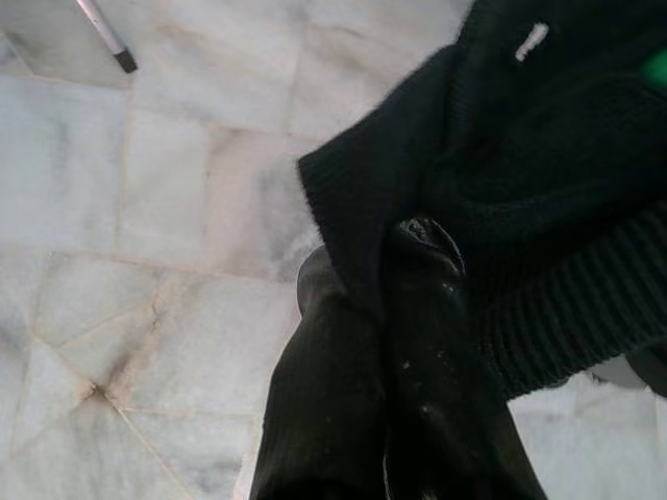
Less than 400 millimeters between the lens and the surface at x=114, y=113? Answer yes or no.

No

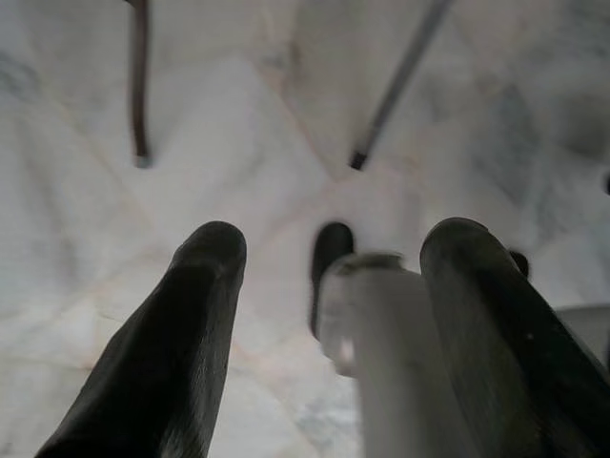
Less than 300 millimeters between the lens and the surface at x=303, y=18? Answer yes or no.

No

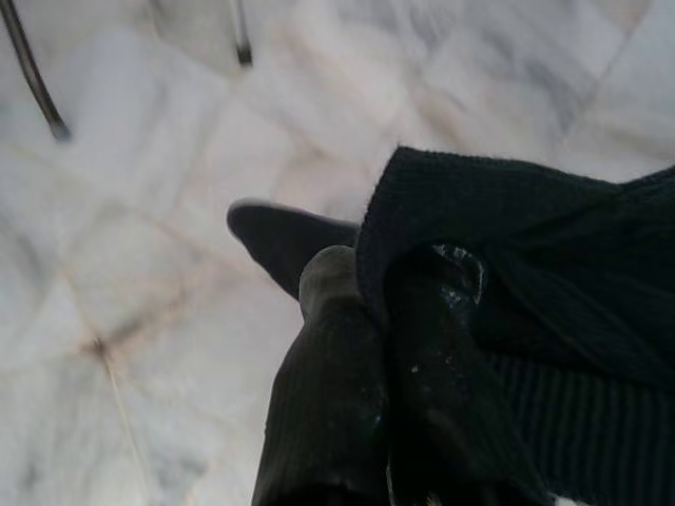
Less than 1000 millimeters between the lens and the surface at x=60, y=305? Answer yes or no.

Yes

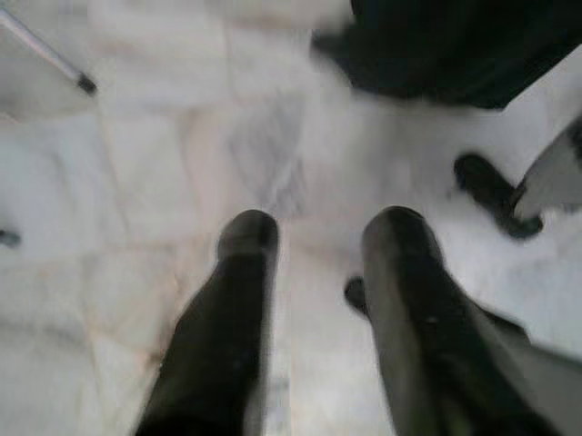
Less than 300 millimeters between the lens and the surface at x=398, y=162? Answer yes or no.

No

